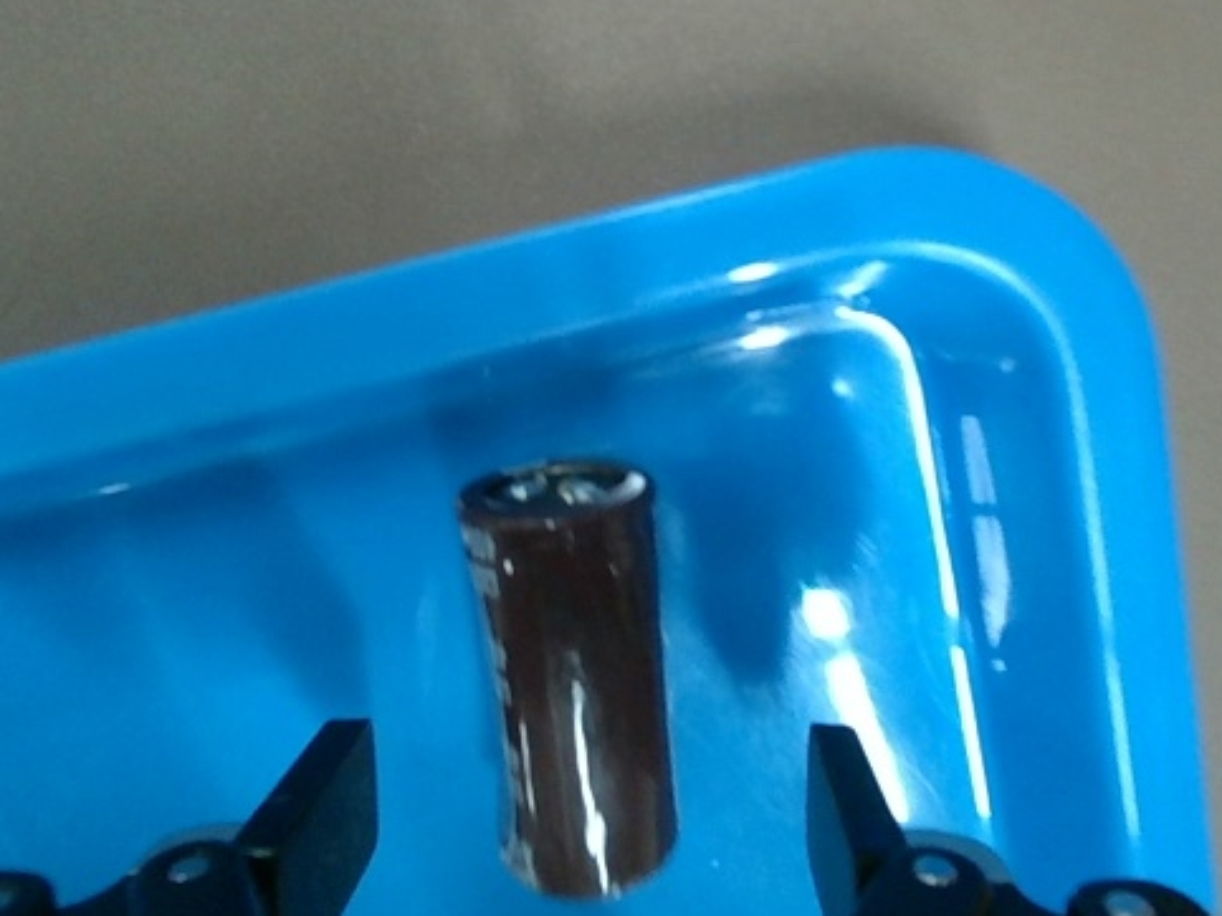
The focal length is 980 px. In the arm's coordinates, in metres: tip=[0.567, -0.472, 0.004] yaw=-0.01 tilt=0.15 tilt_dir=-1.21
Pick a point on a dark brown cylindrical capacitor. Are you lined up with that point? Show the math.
Dark brown cylindrical capacitor: at (555, 532)
Where the gripper would land: (589, 799)
Error right in the picture ≈ -0.004 m
Error up in the picture ≈ 0.054 m
Picture right, in the arm's axes = (cos(yaw), sin(yaw)) = (cos(-0.01), sin(-0.01)) = (1.000, -0.010)
Picture up, in the arm's axes = (-sin(yaw), cos(yaw)) = (0.010, 1.000)
Move = error right * picture right + error up * picture up = -0.004 * (1.000, -0.010) + 0.054 * (0.010, 1.000) = (-0.003, 0.054) m
Target = tip + move = (0.567, -0.472) + (-0.003, 0.054) = (0.564, -0.418) m
Length of the move = sqrt((-0.003)^2 + 0.054^2) = 0.054 m
Lined up (within 0.02 m)? 0.054 >= 0.02, so no
